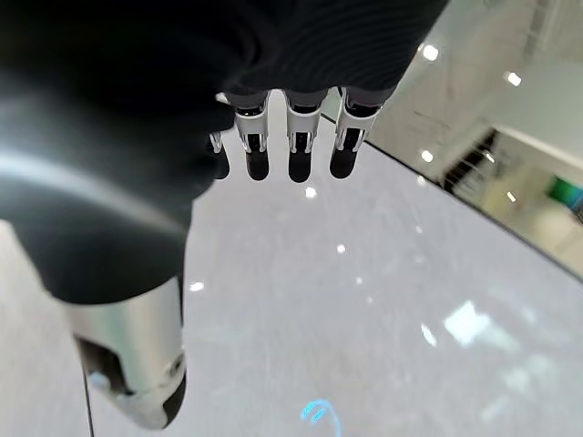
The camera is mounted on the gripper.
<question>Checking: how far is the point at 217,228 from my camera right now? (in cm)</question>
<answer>Roughly 62.0 cm.</answer>
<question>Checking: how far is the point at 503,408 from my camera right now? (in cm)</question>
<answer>Roughly 36.1 cm.</answer>
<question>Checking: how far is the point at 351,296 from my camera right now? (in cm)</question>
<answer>Roughly 49.2 cm.</answer>
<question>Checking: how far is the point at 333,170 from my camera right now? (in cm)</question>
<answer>Roughly 19.1 cm.</answer>
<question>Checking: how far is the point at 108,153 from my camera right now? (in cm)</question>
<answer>Roughly 4.9 cm.</answer>
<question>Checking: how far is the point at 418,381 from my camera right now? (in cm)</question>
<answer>Roughly 40.9 cm.</answer>
